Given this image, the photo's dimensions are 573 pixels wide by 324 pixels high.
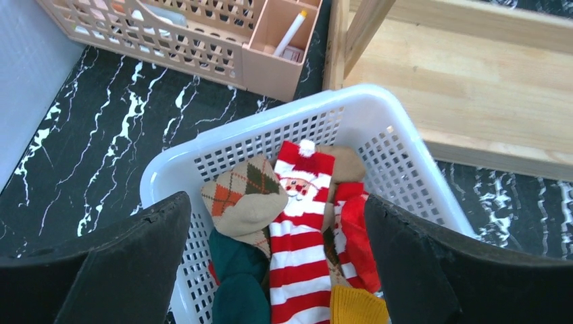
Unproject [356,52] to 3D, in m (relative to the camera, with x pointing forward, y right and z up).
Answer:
(0.351, 0.091, 0.135)

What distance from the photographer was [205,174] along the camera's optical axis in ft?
0.99

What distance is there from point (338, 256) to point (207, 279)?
135mm

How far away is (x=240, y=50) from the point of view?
1.074 ft

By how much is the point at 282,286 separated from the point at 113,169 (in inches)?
9.75

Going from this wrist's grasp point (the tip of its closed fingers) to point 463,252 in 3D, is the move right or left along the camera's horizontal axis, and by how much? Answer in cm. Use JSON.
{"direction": "right", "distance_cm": 4.9}

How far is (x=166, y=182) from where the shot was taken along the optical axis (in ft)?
0.86

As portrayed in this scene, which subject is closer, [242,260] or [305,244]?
[242,260]

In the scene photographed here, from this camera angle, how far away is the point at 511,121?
1.396ft

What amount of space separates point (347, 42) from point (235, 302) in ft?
1.04

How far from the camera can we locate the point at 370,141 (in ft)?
1.09

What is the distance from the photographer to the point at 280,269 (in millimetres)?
267

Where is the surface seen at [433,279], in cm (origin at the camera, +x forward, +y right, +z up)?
(8.2, 4.3, -3.3)

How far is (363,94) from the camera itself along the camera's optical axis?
0.970ft

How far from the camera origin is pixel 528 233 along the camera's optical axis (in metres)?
0.38

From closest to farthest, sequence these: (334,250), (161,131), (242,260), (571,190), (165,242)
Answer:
(165,242) < (242,260) < (334,250) < (161,131) < (571,190)

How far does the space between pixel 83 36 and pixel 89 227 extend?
251 millimetres

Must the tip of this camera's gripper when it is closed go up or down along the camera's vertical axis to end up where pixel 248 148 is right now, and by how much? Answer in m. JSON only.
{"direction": "up", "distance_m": 0.035}

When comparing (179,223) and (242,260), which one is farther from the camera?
(242,260)

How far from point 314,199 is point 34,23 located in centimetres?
39.5

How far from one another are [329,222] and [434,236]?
0.24 m

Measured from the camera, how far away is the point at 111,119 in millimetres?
370

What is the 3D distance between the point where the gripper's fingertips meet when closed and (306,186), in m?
0.17

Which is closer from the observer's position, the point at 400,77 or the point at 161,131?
the point at 161,131

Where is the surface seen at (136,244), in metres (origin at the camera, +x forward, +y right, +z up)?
(0.094, -0.047, -0.026)

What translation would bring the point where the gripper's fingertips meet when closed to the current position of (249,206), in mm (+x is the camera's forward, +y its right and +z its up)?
(111, -26, -19)

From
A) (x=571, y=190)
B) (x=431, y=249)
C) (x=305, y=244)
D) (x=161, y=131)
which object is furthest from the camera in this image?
(x=571, y=190)
